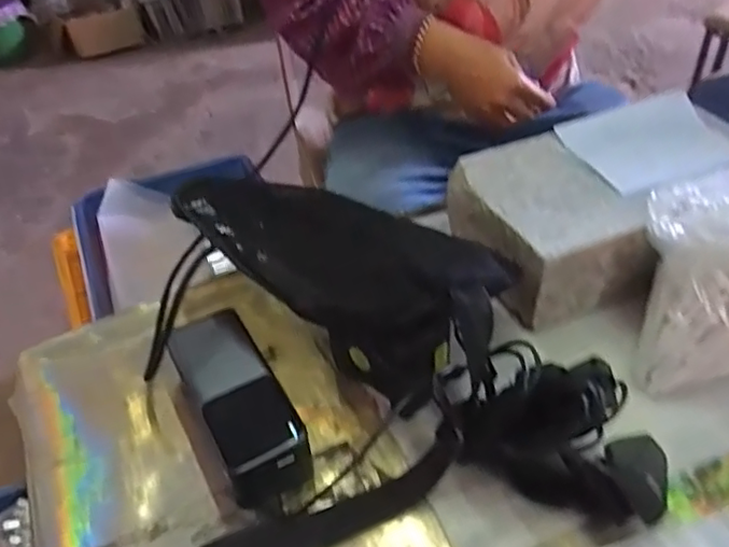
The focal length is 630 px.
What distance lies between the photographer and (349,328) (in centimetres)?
41.2

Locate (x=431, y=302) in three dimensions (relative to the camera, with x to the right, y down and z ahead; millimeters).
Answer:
(40, 17, 382)

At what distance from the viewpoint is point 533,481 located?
37.1 centimetres

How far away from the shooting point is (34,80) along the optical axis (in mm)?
2292

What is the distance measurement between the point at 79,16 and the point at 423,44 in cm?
205.9

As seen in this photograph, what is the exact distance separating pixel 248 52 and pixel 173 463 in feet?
6.522

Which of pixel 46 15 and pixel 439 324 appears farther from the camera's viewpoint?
pixel 46 15

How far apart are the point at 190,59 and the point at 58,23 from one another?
570 millimetres

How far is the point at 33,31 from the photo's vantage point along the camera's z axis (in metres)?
2.312

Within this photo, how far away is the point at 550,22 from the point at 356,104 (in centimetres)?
25.7

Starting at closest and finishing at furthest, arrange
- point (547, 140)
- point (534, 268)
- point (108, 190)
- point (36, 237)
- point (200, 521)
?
1. point (200, 521)
2. point (534, 268)
3. point (547, 140)
4. point (108, 190)
5. point (36, 237)

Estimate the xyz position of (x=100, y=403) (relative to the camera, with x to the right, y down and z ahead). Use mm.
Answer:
(-194, 95, 464)

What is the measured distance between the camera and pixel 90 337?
1.678 ft

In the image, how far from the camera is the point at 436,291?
38.0cm

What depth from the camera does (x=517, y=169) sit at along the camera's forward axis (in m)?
0.520

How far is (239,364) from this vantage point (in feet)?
1.386

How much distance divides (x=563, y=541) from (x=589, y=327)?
173mm

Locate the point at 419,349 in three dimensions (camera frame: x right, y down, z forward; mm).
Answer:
(35, 49, 405)

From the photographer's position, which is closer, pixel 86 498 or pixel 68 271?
pixel 86 498

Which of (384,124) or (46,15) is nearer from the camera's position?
(384,124)

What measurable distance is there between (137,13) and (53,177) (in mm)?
873

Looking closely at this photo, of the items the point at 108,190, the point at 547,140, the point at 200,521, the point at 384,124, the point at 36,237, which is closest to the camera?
the point at 200,521

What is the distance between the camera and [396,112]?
820 mm
